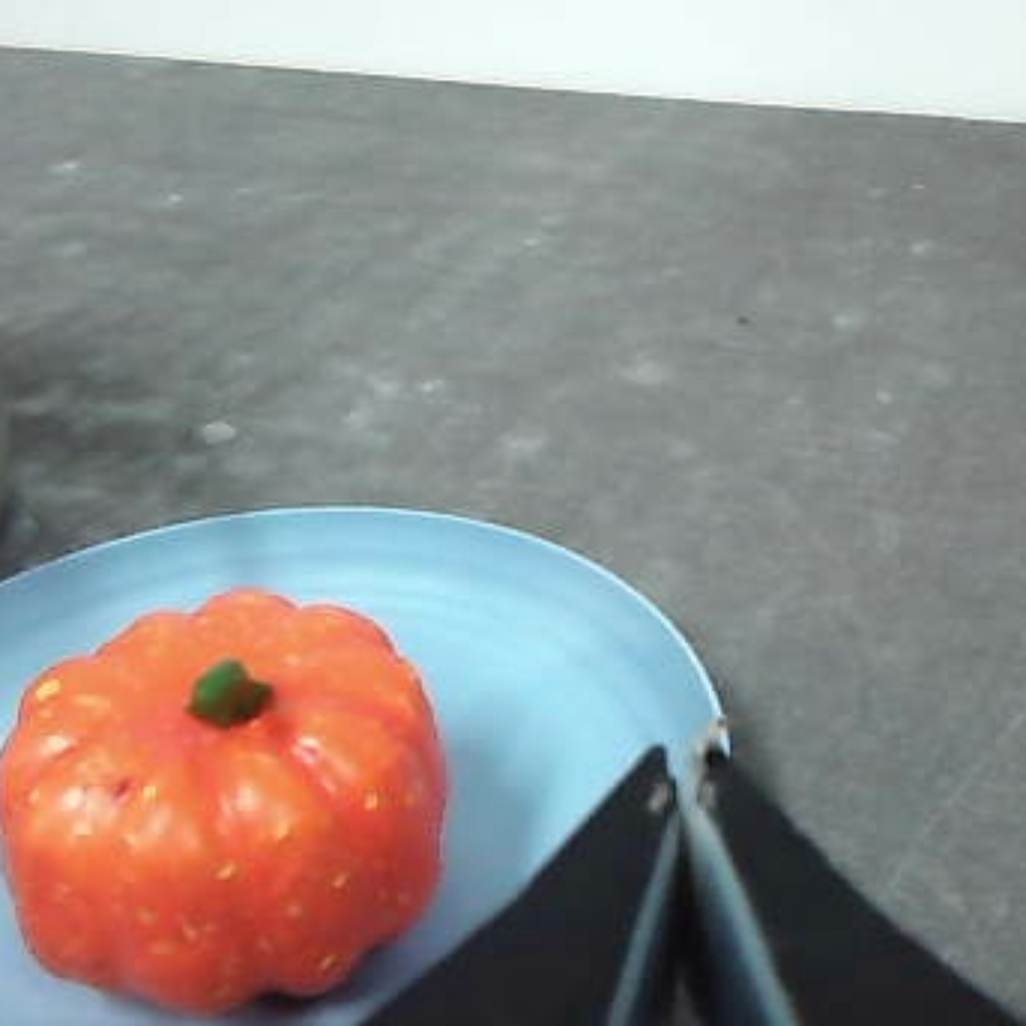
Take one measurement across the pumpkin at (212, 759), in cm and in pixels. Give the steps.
Actual span ≈ 7.3 cm
Opposite edges: (186, 614), (255, 993)
Apparent span = sqrt((255 - 186)^2 + (993 - 614)^2) = 385 px
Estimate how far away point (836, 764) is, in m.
0.313
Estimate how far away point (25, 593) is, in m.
0.329
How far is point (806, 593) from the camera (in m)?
0.369
